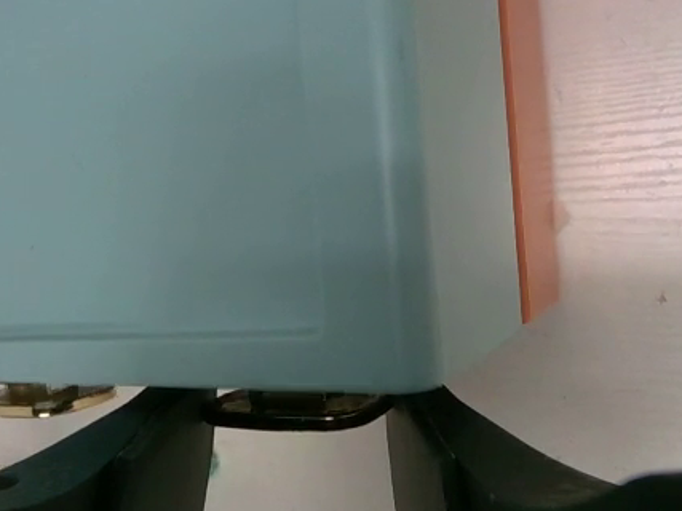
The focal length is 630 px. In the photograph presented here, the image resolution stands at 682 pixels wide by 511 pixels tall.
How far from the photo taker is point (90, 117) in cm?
11.0

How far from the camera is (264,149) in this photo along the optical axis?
0.306 ft

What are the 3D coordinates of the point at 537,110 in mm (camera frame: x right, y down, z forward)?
(66, -48, 215)

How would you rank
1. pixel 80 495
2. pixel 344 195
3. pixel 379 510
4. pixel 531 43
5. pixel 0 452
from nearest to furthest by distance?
pixel 80 495 → pixel 344 195 → pixel 531 43 → pixel 379 510 → pixel 0 452

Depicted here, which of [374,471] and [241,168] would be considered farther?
[374,471]

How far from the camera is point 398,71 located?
8.5cm

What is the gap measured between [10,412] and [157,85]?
10.1cm

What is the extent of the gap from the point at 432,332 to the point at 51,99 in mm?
81

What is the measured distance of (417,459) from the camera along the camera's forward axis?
101mm

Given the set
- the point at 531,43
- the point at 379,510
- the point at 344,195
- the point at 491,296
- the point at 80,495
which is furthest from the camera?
the point at 379,510

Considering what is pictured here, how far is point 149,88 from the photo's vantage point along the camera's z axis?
0.10 metres

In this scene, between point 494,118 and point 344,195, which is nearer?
point 344,195

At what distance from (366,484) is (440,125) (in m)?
0.19

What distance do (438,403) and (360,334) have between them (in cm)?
2.6

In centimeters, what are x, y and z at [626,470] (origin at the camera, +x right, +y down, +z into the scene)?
(9.5, 7.1, 20.8)

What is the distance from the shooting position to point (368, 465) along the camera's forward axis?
0.25 metres

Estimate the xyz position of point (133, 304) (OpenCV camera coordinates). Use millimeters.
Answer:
(-35, 8, 106)

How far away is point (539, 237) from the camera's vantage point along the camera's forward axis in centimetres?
21.2

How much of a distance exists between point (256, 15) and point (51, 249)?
5.8 centimetres

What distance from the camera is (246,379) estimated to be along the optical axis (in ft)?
0.31

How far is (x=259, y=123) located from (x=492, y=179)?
0.173ft

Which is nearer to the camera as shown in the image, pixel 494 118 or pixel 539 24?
pixel 494 118

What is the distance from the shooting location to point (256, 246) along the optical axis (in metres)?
0.10
